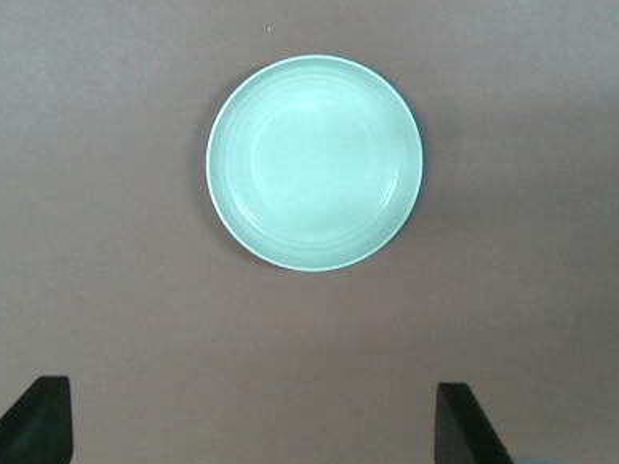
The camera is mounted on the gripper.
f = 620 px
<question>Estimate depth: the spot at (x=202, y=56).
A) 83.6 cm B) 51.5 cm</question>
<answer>B</answer>
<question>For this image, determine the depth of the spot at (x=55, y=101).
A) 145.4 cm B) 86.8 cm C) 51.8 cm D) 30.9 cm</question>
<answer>C</answer>
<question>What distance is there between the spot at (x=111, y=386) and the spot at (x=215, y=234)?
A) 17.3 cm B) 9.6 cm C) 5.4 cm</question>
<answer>A</answer>
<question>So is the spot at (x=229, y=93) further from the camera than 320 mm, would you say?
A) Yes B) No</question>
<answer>A</answer>
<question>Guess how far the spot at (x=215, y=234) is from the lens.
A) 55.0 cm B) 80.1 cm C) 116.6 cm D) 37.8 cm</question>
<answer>A</answer>
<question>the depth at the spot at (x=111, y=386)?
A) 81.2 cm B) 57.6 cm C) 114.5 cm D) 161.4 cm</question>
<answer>B</answer>
